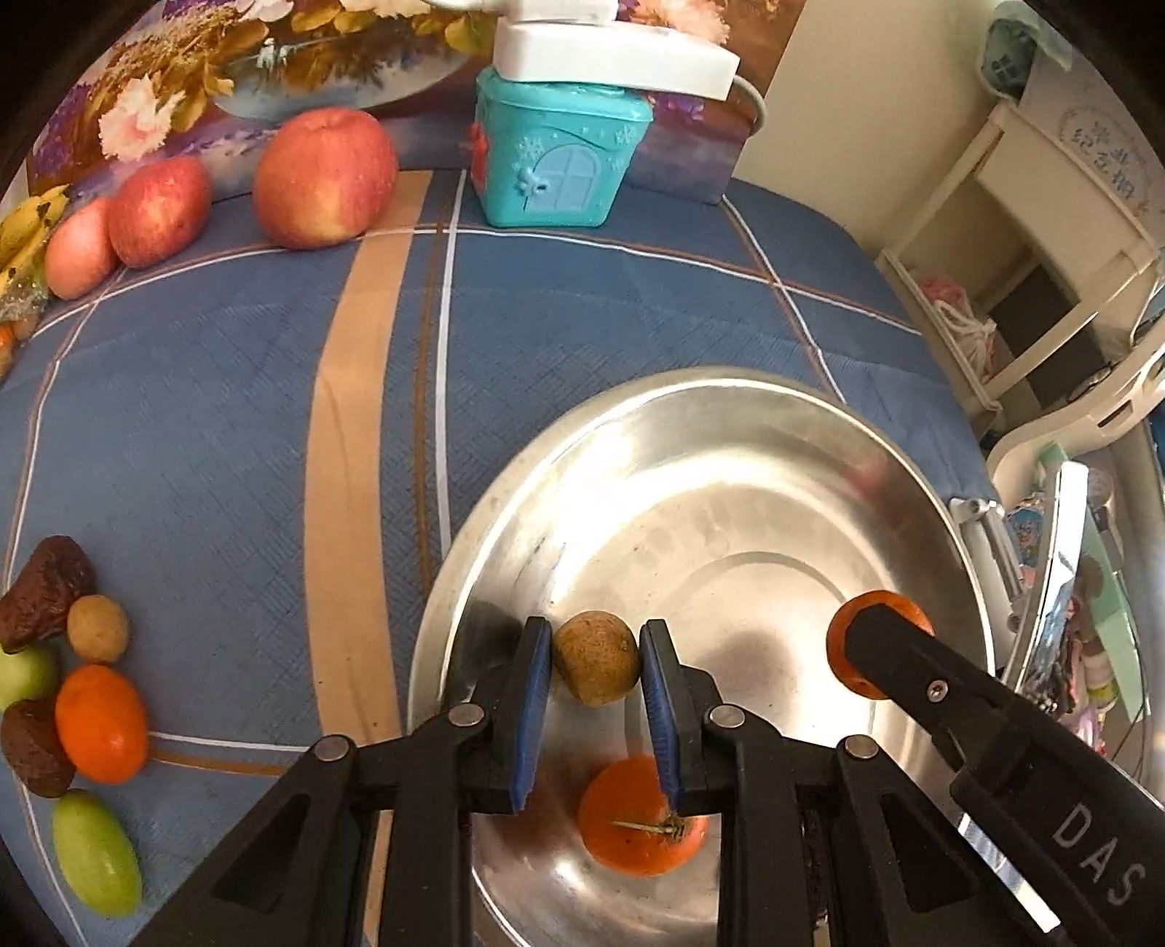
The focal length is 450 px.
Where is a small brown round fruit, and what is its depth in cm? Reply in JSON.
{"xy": [595, 658], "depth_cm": 11.0}
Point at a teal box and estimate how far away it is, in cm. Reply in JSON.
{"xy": [556, 164], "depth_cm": 16.8}
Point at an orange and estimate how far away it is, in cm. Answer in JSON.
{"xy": [641, 815], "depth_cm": 9.3}
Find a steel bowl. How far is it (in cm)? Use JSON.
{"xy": [655, 407], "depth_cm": 13.6}
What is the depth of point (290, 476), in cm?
12.1
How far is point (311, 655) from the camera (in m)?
0.108
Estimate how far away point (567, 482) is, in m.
0.124
